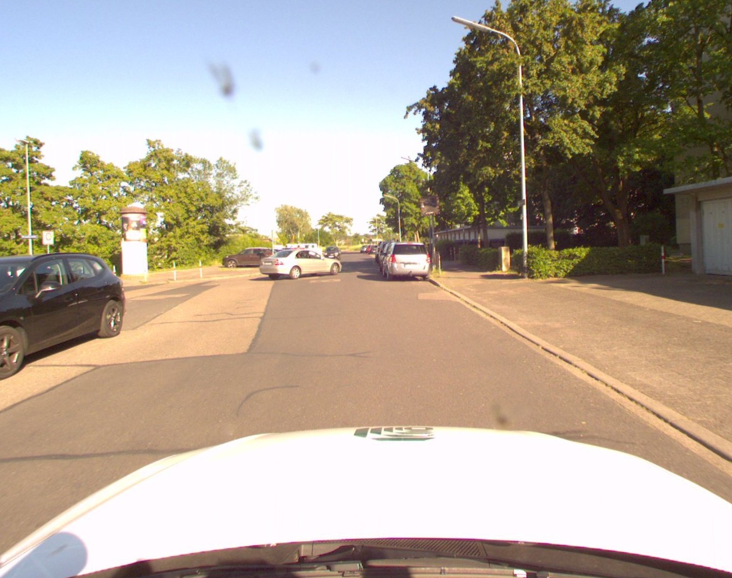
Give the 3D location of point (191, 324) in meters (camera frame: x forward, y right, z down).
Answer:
(9.52, -3.32, 0.64)

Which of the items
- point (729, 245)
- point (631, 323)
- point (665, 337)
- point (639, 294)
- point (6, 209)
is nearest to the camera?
point (665, 337)

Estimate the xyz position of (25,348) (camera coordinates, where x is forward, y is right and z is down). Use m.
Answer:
(6.80, -4.55, 0.77)

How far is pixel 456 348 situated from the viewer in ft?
21.4

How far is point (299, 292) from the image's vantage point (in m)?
14.3

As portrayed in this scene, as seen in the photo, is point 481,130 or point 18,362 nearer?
point 18,362

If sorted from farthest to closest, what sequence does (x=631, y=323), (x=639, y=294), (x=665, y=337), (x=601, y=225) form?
(x=601, y=225) → (x=639, y=294) → (x=631, y=323) → (x=665, y=337)

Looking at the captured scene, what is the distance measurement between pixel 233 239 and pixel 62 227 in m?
17.4

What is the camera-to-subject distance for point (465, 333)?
24.6 feet

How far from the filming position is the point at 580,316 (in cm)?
853

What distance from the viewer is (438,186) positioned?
26.4 m

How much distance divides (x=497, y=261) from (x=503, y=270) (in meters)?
2.56

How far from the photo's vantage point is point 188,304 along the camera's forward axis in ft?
42.2

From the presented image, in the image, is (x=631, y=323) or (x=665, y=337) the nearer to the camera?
(x=665, y=337)

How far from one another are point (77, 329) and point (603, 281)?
40.4 ft

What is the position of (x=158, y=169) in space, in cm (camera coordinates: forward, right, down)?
(3666, -1566, -897)

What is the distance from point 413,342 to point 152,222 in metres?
34.5

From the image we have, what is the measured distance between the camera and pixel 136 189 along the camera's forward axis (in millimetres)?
36990

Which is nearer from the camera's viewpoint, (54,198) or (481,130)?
(481,130)

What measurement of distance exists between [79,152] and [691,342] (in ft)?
128

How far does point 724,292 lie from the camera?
9.89 m

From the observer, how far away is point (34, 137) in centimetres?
3226

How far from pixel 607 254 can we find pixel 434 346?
1215cm
